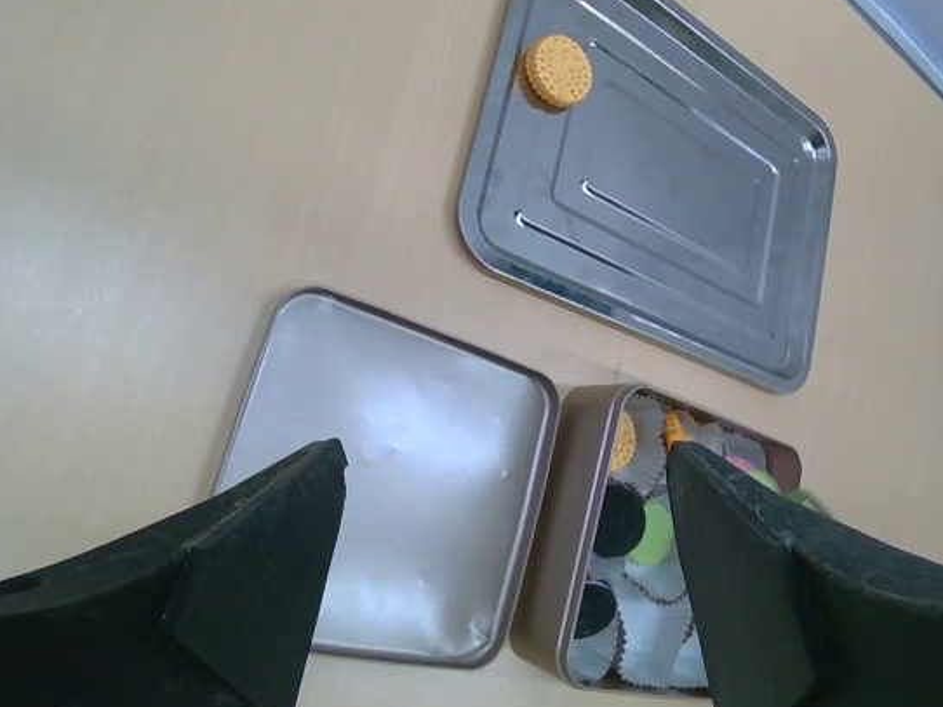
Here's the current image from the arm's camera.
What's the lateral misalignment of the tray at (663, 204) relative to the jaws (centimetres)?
It's 10.6 centimetres right.
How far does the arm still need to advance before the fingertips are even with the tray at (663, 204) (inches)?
Around 13.5 inches to go.
